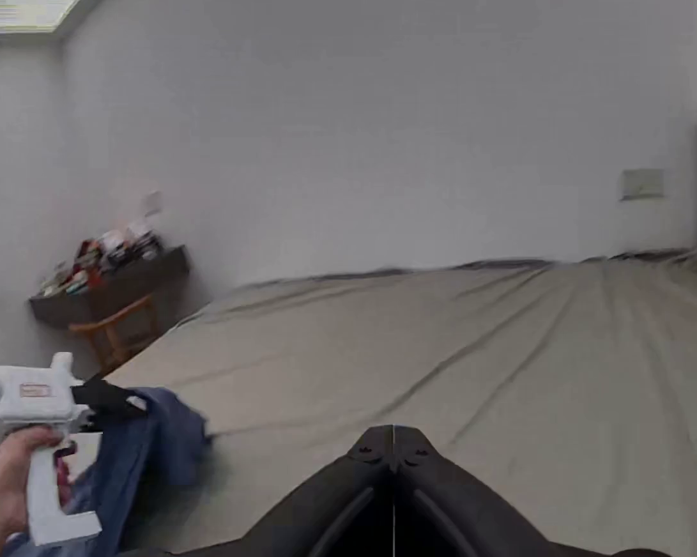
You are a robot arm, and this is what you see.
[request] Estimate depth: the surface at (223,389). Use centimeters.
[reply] About 83.2 centimeters.
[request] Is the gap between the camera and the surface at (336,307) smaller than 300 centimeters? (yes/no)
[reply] Yes.
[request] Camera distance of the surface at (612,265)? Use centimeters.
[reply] About 98.2 centimeters.
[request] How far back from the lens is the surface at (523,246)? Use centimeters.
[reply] About 116.9 centimeters.
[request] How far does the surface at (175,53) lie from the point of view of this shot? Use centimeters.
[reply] About 138.7 centimeters.
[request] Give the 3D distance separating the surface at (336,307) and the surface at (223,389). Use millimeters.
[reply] About 465 millimeters.
